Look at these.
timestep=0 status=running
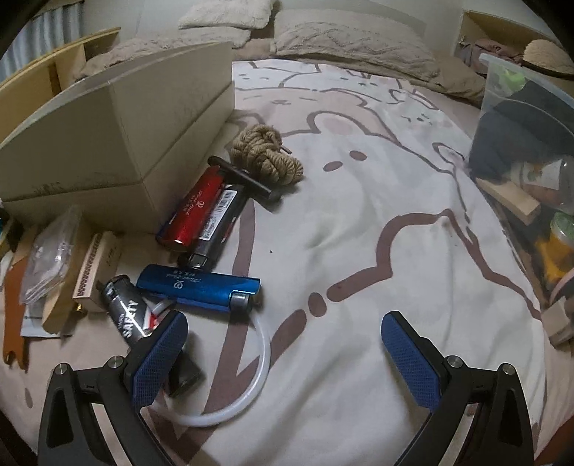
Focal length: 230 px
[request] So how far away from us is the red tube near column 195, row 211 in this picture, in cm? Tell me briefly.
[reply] About 15.1 centimetres from the camera.
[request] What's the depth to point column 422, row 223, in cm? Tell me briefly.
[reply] 17.4 centimetres.
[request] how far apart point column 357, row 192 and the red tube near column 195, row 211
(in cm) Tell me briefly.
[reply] Close to 13.3 centimetres.
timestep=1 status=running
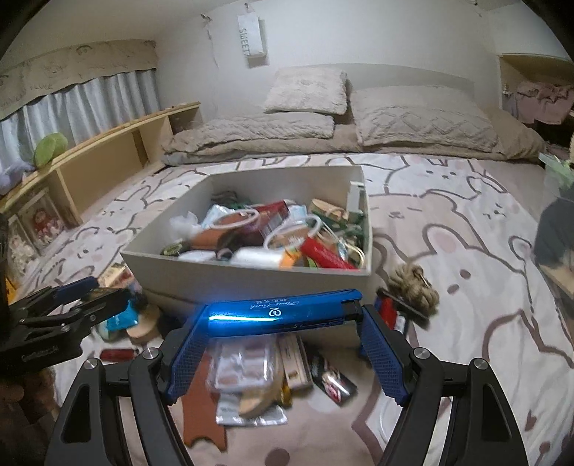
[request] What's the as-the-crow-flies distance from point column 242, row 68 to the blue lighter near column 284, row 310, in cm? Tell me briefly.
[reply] Around 145.3 centimetres.
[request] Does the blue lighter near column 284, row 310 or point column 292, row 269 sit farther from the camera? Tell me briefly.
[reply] I think point column 292, row 269.
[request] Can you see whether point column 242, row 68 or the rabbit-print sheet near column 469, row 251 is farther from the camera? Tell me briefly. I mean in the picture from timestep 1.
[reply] I'd go with point column 242, row 68.
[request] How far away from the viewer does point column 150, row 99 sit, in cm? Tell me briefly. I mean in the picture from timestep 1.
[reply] Somewhere near 116.2 centimetres.
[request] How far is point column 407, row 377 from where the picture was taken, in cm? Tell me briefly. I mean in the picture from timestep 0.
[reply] That's 7.3 centimetres.
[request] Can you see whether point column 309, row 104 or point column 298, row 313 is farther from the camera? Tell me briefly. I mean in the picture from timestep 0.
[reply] Point column 309, row 104, by depth.
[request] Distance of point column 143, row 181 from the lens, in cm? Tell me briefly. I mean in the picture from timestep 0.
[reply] Close to 12.2 centimetres.
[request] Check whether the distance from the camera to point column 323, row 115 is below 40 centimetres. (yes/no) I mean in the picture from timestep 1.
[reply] no
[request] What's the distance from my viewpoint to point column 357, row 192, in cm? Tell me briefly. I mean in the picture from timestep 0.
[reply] Point column 357, row 192 sits about 19.2 centimetres away.
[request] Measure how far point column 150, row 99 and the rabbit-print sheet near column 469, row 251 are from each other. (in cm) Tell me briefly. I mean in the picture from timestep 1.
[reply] Around 178.8 centimetres, point to point.
